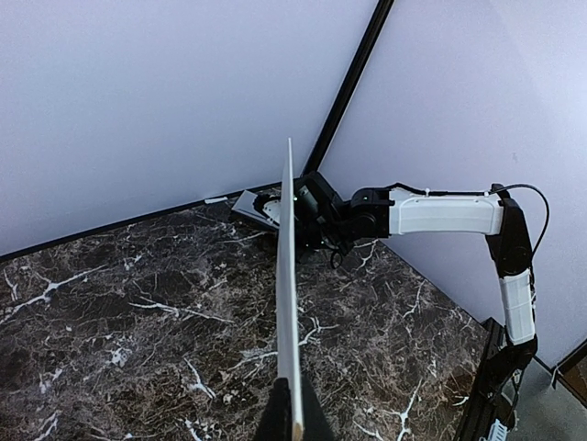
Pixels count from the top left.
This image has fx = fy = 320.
In this photo, of the point at [357, 318] and the point at [370, 24], the more distant one is the point at [370, 24].
In this photo, of the point at [398, 23] and the point at [30, 175], the more distant one is the point at [398, 23].
In this photo, of the point at [477, 313] and the point at [200, 64], the more distant one is the point at [477, 313].
The distance from the camera to the point at [443, 305] is 71.2 centimeters.
The Euclidean distance from the point at [477, 313] to the point at [30, 175] measures 109.2 centimeters.
The point at [443, 305] lies at a distance from the point at [200, 64] of about 77.0 centimeters.
